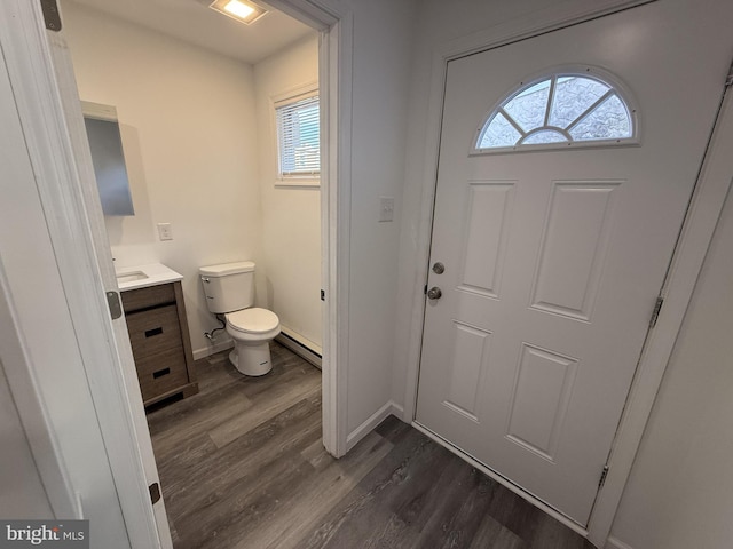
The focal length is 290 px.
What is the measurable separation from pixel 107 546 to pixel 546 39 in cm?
214

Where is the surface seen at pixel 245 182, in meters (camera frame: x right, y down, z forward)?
(-1.00, -0.76, 2.43)

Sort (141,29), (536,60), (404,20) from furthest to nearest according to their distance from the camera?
1. (141,29)
2. (404,20)
3. (536,60)

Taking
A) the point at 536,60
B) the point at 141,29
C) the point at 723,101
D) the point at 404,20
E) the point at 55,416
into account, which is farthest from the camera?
the point at 141,29

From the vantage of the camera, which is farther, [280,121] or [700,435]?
[280,121]

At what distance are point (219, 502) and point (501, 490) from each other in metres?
1.33

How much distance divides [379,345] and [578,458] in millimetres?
1003

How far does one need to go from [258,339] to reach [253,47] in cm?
202

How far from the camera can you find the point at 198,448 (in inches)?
62.9

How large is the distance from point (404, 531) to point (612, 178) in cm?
160

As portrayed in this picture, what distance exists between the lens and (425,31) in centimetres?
135

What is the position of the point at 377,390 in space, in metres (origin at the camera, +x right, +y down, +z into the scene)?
(0.07, 0.70, 1.76)

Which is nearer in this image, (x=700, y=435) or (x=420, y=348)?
(x=700, y=435)

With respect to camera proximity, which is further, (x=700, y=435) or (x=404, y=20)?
(x=404, y=20)

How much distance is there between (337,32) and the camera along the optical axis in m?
1.09

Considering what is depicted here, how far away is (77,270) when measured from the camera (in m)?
0.64

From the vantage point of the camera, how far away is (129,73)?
179cm

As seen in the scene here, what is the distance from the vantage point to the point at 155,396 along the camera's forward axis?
1828mm

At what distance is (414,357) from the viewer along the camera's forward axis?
5.64 feet

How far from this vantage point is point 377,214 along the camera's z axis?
144cm

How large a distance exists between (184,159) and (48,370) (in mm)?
1874

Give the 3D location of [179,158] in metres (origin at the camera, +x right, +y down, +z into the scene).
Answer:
(-1.31, -0.82, 2.06)

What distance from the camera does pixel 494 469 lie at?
1507 mm
